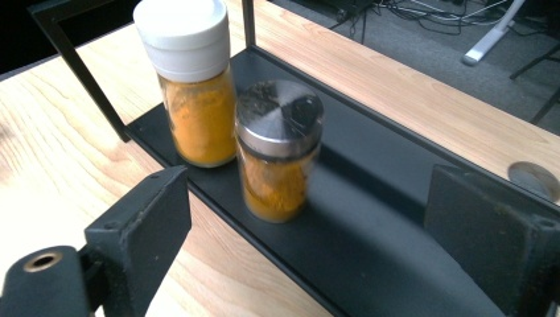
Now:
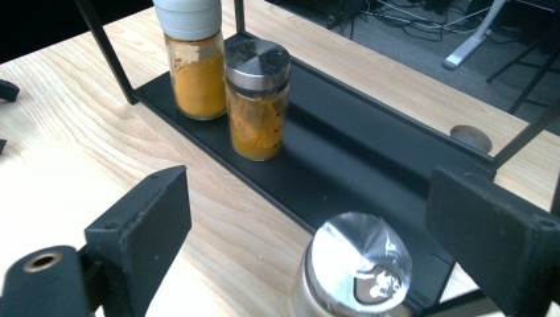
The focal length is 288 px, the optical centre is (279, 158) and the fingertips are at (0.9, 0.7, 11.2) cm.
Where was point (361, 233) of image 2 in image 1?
out of view
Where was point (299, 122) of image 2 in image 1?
[325, 164]
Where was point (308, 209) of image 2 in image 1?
[340, 289]
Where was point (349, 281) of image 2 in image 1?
out of view
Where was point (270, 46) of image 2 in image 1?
[296, 92]
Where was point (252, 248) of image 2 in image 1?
out of view
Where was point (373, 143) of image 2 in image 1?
[416, 193]
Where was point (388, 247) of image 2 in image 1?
out of view
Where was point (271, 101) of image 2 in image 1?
[297, 165]
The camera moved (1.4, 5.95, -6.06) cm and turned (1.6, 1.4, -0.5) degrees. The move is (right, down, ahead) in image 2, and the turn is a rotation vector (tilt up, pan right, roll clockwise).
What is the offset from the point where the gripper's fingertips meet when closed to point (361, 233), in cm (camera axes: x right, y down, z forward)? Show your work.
In image 1: out of view, so can't triangulate
Depth ≈ 16.0 cm
Right of the camera = (x − centre x) × depth ÷ focal length = (361 − 279) × 16.0 ÷ 288 = 4.6 cm
Down from the camera = (y − centre y) × depth ÷ focal length = (233 − 158) × 16.0 ÷ 288 = 4.2 cm
Offset = (right, down, depth) − fingertips = (4.6, 4.2, 16.0) − (0.9, 0.7, 11.2) = (3.7, 3.5, 4.8) cm
If I closed now, would that point be between the fingertips? no
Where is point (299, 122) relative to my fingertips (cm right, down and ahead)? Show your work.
In image 1: (325, 164)
Lens distortion: small
Corrected for the turn = (325, 164) rotated by (-1.6, -1.4, 0.5) degrees = (318, 172)
Parallax in y = 172 − 122 = 50 px
Pixels from centre = 172 − 158 = 14 px
Depth = (focal length × move down − pixels from centre × move ahead) ÷ parallax = (288 × 5.95 − 14 × (-6.06)) ÷ 50 = (1713.6 − (-84.84)) ÷ 50 = 1798.44 ÷ 50 = 36.0 cm
Right of the camera = (x − centre x) × depth ÷ focal length = (299 − 279) × 36.0 ÷ 288 = 2.5 cm
Down from the camera = (y − centre y) × depth ÷ focal length = (122 − 158) × 36.0 ÷ 288 = -4.5 cm
Offset = (right, down, depth) − fingertips = (2.5, -4.5, 36.0) − (0.9, 0.7, 11.2) = (1.6, -5.2, 24.8) cm
If I closed now, would that point be between the fingertips? no
